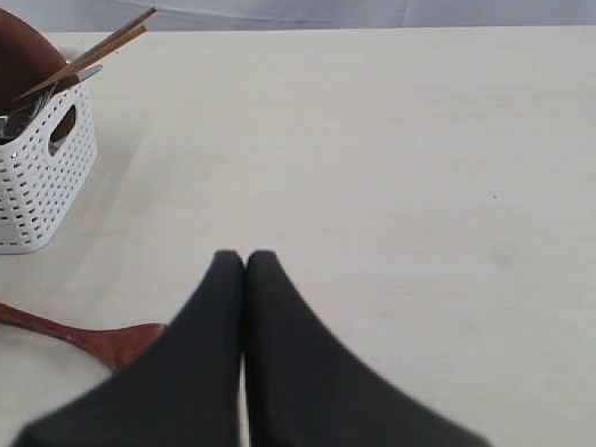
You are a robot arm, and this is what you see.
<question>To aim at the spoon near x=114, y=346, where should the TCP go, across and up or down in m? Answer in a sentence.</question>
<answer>To face the spoon near x=114, y=346 head-on, the hand should translate 0.064 m left and 0.139 m down.</answer>
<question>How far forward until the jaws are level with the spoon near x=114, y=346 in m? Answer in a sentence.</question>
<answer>Moving straight along its axis, the tool tip reaches the level of the spoon near x=114, y=346 after 0.158 m.</answer>
